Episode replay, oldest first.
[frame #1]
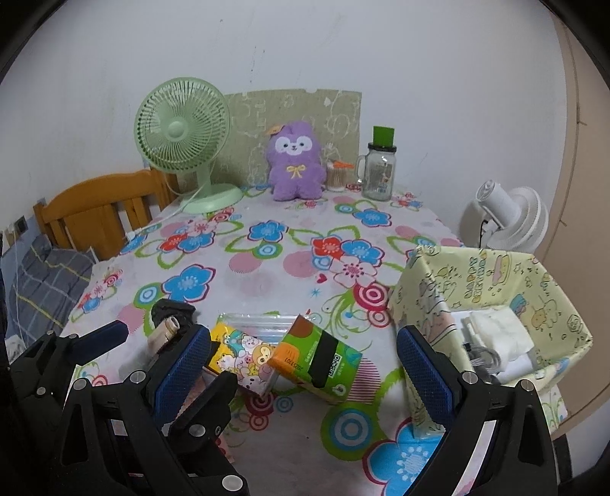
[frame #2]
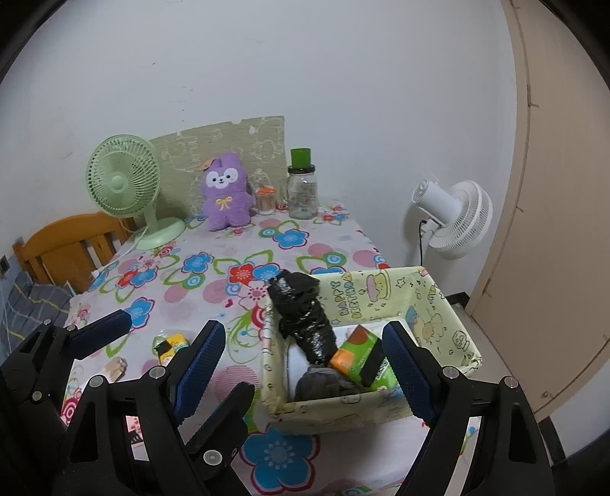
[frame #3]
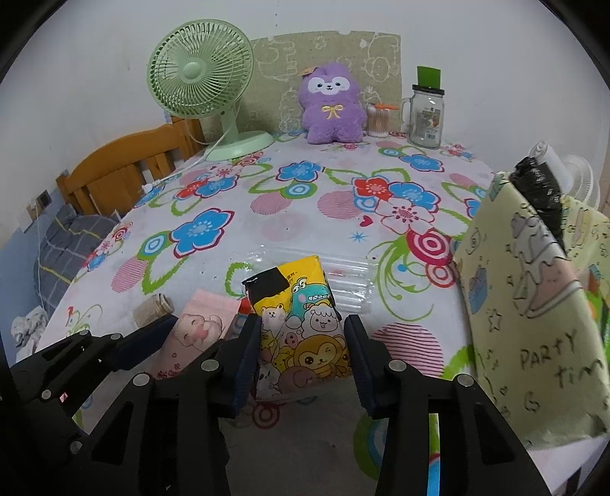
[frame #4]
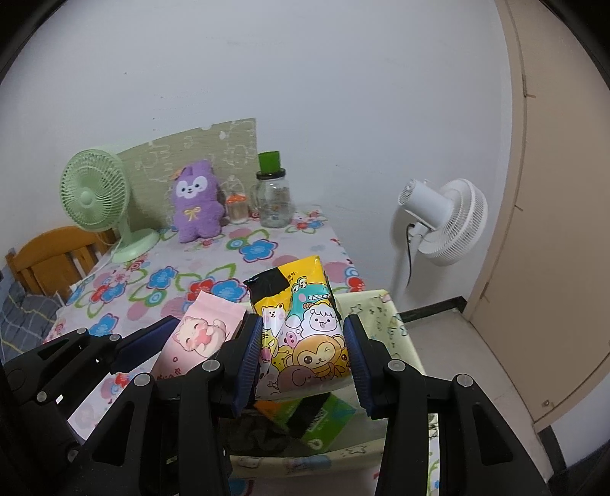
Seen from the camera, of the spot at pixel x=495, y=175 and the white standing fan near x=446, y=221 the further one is the spot at pixel x=495, y=175.
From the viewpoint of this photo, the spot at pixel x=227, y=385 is seven centimetres away.
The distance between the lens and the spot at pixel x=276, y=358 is ten centimetres.
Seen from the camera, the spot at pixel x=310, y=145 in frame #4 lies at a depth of sixty-one centimetres.
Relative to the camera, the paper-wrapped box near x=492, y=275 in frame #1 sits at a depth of twenty-one centimetres.
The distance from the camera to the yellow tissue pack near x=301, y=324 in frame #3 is eleven centimetres.
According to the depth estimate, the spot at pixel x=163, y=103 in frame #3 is thirty-three centimetres from the camera.
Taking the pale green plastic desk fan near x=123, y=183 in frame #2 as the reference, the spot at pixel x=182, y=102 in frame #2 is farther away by ten centimetres.
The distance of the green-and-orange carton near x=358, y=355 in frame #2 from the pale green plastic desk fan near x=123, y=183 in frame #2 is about fifty-seven centimetres.
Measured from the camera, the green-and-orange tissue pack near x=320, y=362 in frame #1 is eighteen centimetres away.
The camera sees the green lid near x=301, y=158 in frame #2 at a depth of fifty-four centimetres.
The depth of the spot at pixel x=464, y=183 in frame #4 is fifty-five centimetres.
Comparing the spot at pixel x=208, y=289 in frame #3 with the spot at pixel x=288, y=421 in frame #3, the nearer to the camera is the spot at pixel x=288, y=421 in frame #3.
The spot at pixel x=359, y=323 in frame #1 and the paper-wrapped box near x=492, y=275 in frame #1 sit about seventeen centimetres from each other.
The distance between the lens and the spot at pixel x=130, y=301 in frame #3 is nineteen centimetres.
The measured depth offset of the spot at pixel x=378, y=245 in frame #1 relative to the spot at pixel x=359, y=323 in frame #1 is thirteen centimetres.
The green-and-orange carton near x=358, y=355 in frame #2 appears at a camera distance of twenty-one centimetres.
